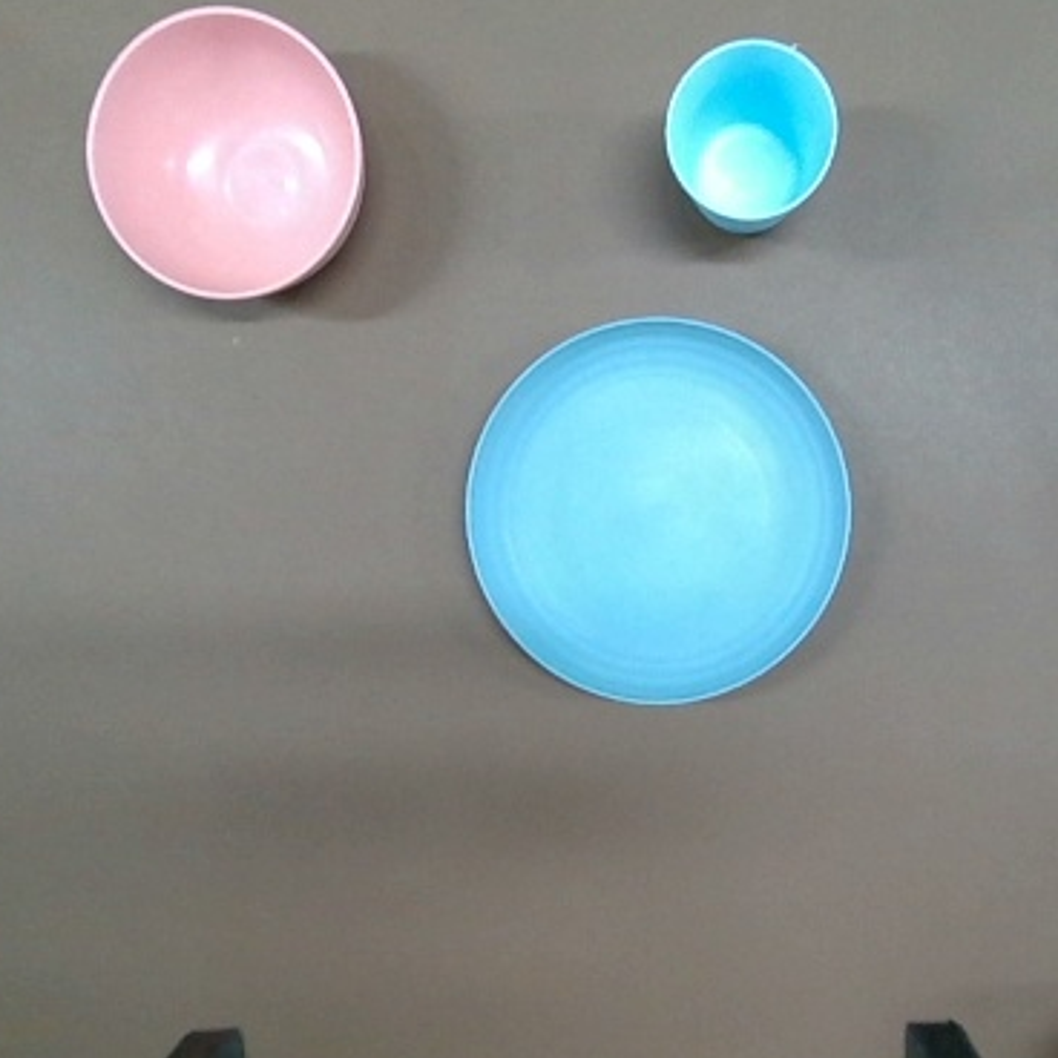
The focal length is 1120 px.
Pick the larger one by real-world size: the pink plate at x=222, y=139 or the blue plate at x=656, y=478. the blue plate
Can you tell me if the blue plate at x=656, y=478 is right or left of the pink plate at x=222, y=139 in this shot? right
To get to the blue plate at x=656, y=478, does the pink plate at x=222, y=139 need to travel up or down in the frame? down
